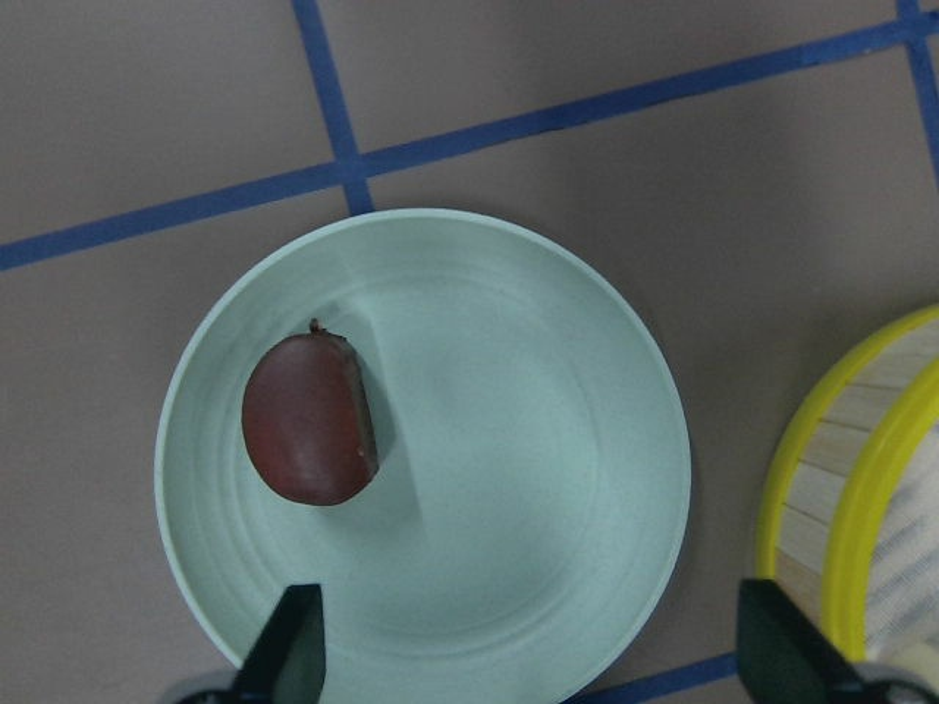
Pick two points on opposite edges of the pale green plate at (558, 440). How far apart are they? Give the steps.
True span ≈ 19.7 cm
Opposite edges: (154, 456), (690, 456)
Apparent span = 690 - 154 = 536 px
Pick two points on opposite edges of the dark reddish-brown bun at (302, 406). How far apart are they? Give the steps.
True span ≈ 6.0 cm
Opposite edges: (288, 337), (324, 505)
Apparent span = √((324 - 288)² + (505 - 337)²) = 172 px
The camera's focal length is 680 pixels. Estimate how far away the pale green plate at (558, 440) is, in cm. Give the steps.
Distance = focal length × true span / apparent span = 680 × 19.7 / 536 = 25.0 cm
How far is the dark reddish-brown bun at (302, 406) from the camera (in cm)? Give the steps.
Distance = focal length × true span / apparent span = 680 × 6.0 / 172 = 23.7 cm
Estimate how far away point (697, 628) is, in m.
0.28
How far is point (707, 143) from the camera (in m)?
0.28
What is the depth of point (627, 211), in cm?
27.9
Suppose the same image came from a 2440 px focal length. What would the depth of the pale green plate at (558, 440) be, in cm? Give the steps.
Distance = focal length × true span / apparent span = 2440 × 19.7 / 536 = 89.7 cm
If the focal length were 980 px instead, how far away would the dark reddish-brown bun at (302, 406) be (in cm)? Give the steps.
Distance = focal length × true span / apparent span = 980 × 6.0 / 172 = 34.2 cm
